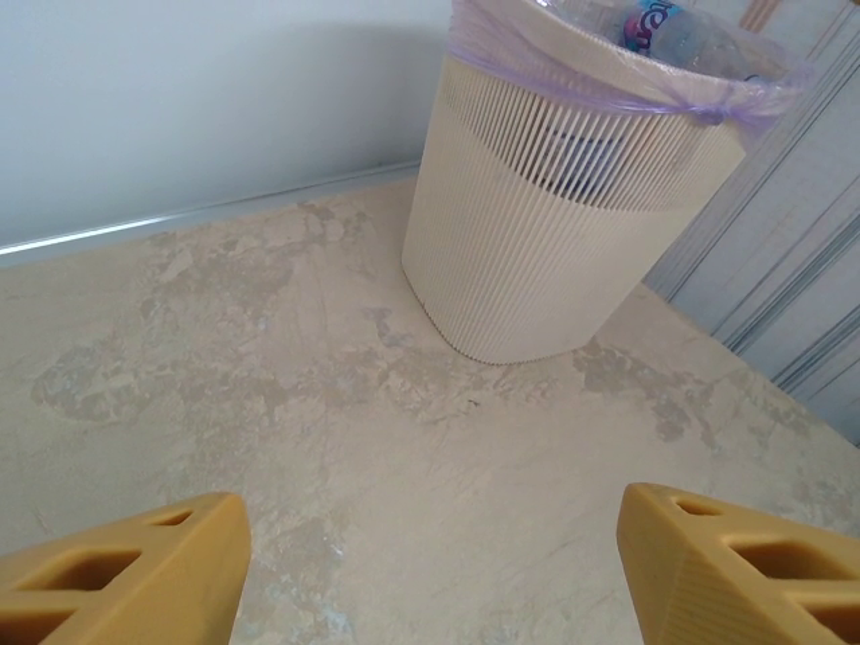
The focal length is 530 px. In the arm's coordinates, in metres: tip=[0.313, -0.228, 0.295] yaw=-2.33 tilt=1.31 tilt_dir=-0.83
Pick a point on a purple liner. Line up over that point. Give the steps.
Purple liner: pixel (591, 81)
Going straight down, the gripper lands: below the picture
Error right in the picture ~ 0.096 m
Error up in the picture ~ 0.283 m
Picture right, in the arm's axes = (cos(yaw), sin(yaw)) = (cos(-2.33), sin(-2.33)) = (-0.688, -0.725)
Picture up, in the arm's axes = (-sin(yaw), cos(yaw)) = (0.725, -0.688)
Move = error right * picture right + error up * picture up = 0.096 * (-0.688, -0.725) + 0.283 * (0.725, -0.688) = (0.139, -0.264) m
New position = tip + move = (0.313, -0.228) + (0.139, -0.264) = (0.452, -0.492) m
Distance to move = sqrt(0.139**2 + (-0.264)**2) = 0.298 m
Lined up before moving (within 0.02 m)? 0.298 >= 0.02, so no
